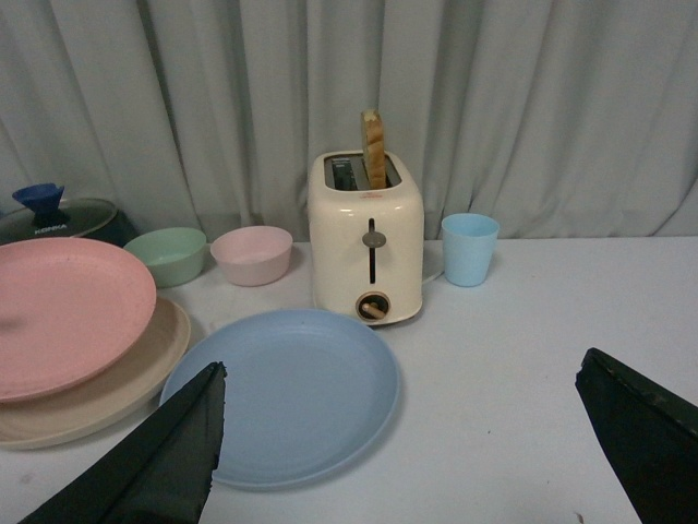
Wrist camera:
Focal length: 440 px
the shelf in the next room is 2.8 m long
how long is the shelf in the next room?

it's 2.8 m long.

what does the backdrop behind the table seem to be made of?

draped fabric

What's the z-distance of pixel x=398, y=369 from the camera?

Along the camera's viewing axis, pixel x=398, y=369 is 0.48 m out.

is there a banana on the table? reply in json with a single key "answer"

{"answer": "no"}

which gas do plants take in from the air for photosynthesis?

carbon dioxide

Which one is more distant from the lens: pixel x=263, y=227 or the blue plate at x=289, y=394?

In this photo, of pixel x=263, y=227 and the blue plate at x=289, y=394, the more distant one is pixel x=263, y=227.

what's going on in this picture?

a robot's gripper is reaching over a white table set with a cream toaster holding bread, some pastel plates and bowls, a light blue cup and a lidded pot, with a grey curtain behind.

